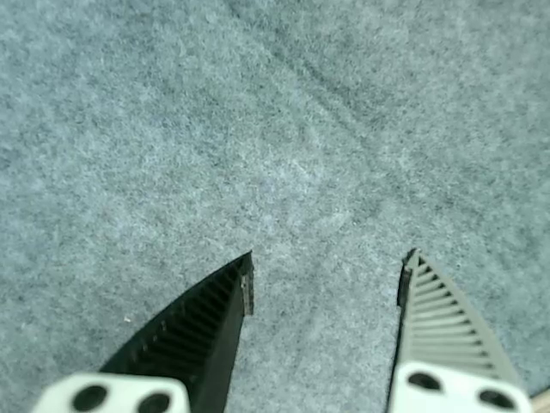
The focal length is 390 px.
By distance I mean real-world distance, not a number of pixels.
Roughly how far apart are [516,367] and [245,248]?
0.416 feet

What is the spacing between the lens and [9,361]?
161 mm

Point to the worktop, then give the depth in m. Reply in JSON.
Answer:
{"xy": [259, 129], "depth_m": 0.140}

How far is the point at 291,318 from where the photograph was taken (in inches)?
6.22

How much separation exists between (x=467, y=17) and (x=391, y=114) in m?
0.040

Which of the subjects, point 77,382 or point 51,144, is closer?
point 77,382

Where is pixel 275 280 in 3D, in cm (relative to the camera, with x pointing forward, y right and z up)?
(15.4, 0.1, -3.0)

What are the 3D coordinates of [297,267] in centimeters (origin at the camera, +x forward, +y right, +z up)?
(15.3, 1.0, -2.4)

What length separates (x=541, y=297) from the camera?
0.159 m

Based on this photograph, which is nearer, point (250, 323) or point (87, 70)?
point (87, 70)

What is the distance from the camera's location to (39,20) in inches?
5.15

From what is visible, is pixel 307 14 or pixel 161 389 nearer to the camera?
pixel 161 389

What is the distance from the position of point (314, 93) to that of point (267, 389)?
0.122 metres

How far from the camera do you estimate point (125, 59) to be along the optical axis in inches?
5.29

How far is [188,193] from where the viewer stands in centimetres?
14.6

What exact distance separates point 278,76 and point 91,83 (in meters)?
0.065

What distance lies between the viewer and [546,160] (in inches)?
5.73

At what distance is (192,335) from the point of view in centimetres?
9.2
